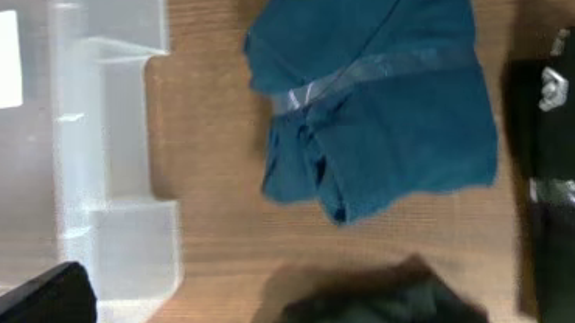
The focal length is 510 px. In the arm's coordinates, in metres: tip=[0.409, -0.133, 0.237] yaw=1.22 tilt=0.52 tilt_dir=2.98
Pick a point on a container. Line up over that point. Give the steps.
Container: at (3, 22)
Spot straight below the gripper: (368, 200)
Gap right in the image ≈ -0.274 m
Gap up in the image ≈ 0.118 m
Image right, in the arm's axes = (cos(yaw), sin(yaw)) = (cos(1.22), sin(1.22)) = (0.344, 0.939)
Image up, in the arm's axes = (-sin(yaw), cos(yaw)) = (-0.939, 0.344)
Move = gap right · image right + gap up · image up = -0.274 · (0.344, 0.939) + 0.118 · (-0.939, 0.344) = (-0.205, -0.217) m
Target = tip + move = (0.409, -0.133) + (-0.205, -0.217) = (0.204, -0.350) m
Length of the move = √((-0.205)² + (-0.217)²) = 0.299 m
Already lined up (within 0.02 m)? 0.299 ≥ 0.02, so no
